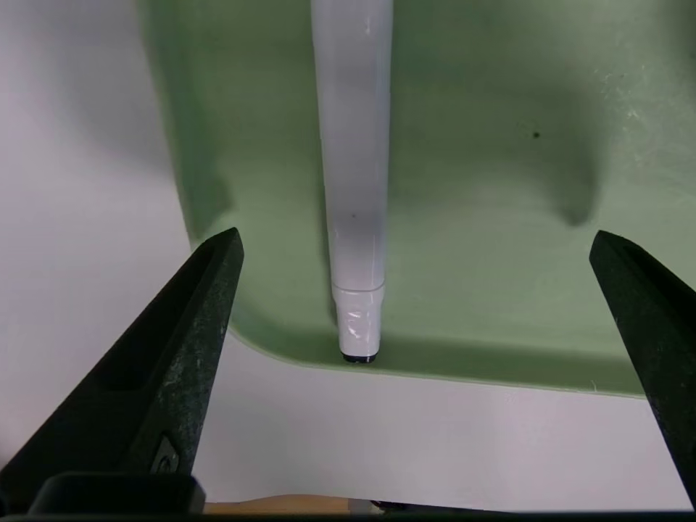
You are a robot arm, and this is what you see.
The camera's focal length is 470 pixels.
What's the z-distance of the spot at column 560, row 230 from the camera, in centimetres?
13.0
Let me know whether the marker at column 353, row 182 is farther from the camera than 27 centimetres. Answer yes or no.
No.
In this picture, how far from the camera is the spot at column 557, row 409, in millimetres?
193
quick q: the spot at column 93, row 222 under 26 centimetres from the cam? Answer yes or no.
Yes.
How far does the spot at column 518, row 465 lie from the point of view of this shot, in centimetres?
22.6
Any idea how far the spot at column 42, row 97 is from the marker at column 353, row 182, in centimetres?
8.6
